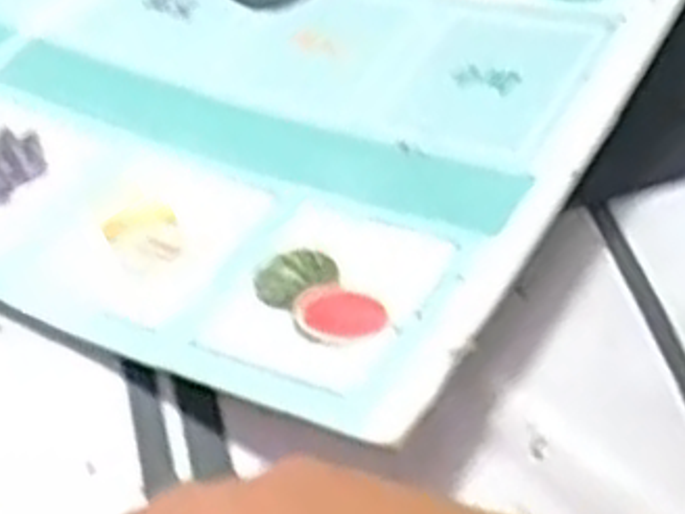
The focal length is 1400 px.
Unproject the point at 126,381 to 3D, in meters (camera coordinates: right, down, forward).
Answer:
(-0.069, 0.040, 0.447)

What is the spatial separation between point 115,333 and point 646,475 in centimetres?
17.2

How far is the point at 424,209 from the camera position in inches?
18.42

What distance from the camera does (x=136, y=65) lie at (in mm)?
547

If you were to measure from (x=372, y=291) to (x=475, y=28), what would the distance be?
5.53 inches

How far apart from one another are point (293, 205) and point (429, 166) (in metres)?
0.049

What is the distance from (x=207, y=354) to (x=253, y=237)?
0.050 meters

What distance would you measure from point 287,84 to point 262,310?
11.7 centimetres

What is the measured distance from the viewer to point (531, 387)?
1.435ft

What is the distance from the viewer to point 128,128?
20.52 inches

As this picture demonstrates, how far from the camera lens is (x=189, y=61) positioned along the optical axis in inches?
21.44

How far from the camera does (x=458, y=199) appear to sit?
468mm

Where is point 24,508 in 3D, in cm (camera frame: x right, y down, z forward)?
(-9.5, 7.5, 41.8)

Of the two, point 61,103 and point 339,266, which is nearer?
point 339,266

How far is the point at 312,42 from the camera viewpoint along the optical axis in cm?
54.7

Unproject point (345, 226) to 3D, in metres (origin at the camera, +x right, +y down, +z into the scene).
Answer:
(0.001, -0.010, 0.467)

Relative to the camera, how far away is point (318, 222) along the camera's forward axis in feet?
1.543

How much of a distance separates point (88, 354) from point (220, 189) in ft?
0.252

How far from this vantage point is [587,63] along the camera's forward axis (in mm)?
503
